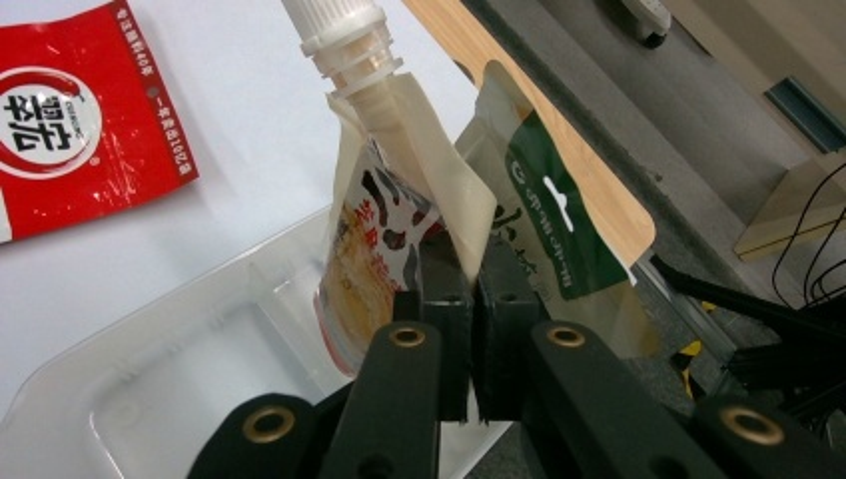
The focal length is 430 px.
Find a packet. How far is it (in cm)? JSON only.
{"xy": [577, 274], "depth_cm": 17.7}
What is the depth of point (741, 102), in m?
1.648
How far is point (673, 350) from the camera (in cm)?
112.1
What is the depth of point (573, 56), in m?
1.441
